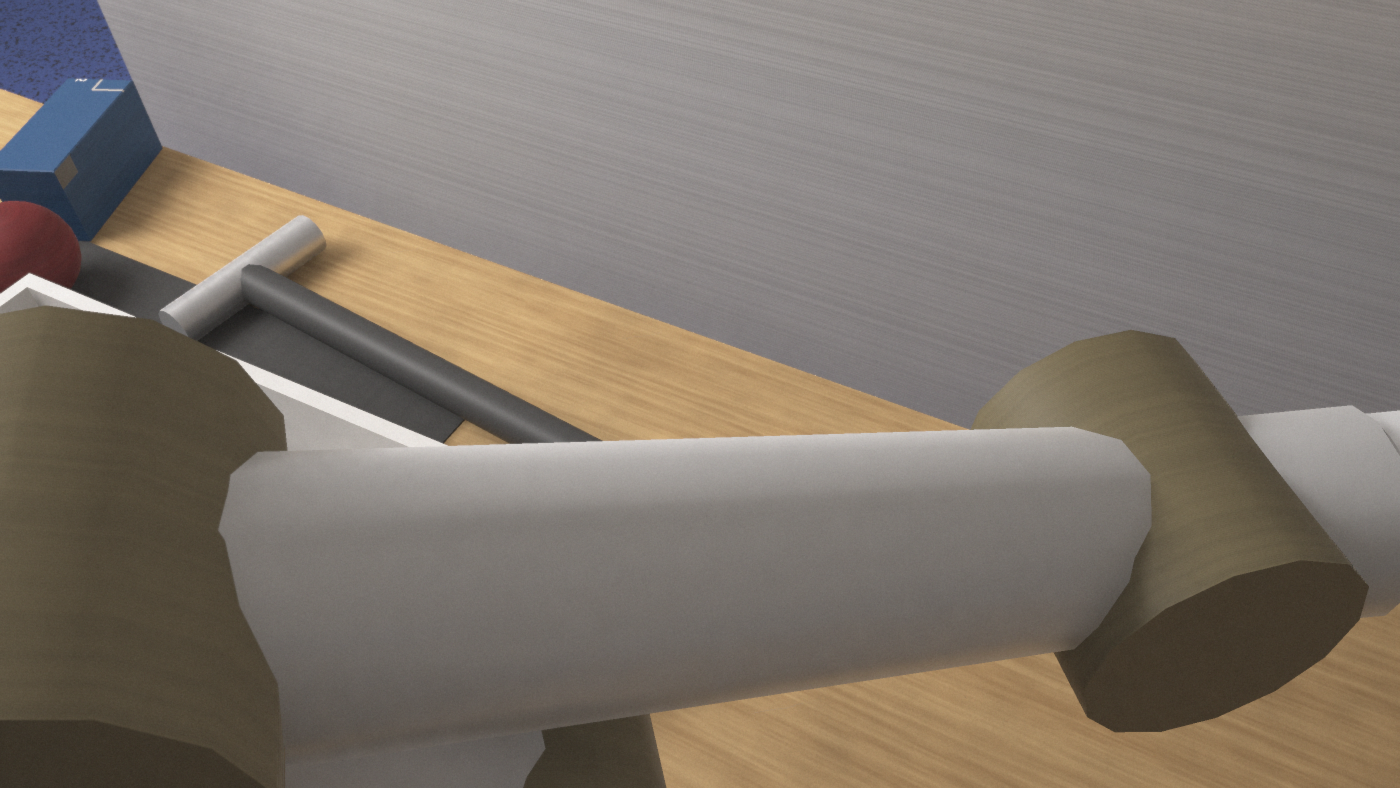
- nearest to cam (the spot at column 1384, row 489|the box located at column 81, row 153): the spot at column 1384, row 489
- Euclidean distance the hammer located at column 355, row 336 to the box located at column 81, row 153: 266mm
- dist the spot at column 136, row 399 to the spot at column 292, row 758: 82mm
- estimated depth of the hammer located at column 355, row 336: 681mm
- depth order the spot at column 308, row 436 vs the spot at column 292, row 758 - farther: the spot at column 308, row 436
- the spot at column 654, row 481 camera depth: 283mm
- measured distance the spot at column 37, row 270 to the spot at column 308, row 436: 253mm
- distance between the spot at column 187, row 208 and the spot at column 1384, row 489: 750mm
